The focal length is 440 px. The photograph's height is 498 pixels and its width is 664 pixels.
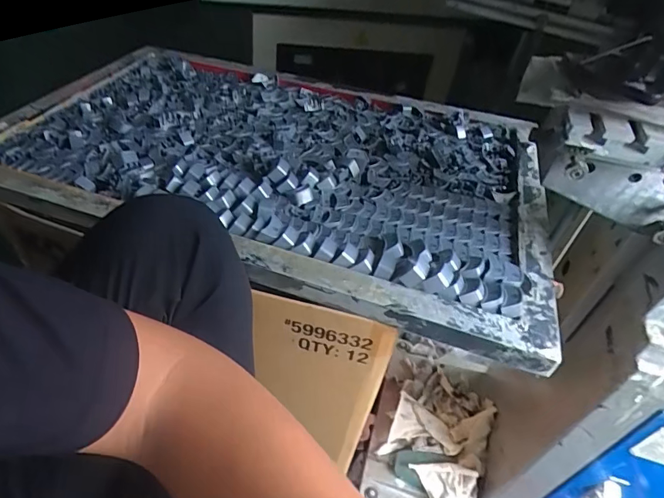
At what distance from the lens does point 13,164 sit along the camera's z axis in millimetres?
608

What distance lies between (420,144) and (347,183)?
0.21 metres

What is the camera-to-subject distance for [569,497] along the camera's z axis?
2.832 ft

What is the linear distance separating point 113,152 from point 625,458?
2.782 feet

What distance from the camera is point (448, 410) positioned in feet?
3.18

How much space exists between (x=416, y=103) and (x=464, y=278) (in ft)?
1.84

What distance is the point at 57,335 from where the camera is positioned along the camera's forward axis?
0.666ft

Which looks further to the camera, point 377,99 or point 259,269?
point 377,99

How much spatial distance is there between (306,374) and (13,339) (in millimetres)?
449

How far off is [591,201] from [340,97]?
0.56m

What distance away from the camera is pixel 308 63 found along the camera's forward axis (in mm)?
1872

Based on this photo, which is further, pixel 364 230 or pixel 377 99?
pixel 377 99

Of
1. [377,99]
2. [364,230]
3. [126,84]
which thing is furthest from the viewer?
[377,99]

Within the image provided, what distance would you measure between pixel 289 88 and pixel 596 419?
786mm

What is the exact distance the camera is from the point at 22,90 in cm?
50.8

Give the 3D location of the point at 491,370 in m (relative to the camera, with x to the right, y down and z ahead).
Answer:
(0.384, 0.294, 1.102)

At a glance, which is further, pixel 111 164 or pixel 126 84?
pixel 126 84

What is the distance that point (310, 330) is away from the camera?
0.55 m

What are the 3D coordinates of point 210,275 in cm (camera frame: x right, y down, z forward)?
(-9.6, 2.1, 33.9)

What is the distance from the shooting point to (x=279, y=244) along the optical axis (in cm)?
54.4

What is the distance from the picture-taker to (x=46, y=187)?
0.56 meters

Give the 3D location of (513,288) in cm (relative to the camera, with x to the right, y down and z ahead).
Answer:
(20.7, 4.5, 52.4)

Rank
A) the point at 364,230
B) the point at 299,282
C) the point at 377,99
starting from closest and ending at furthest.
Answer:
the point at 299,282, the point at 364,230, the point at 377,99
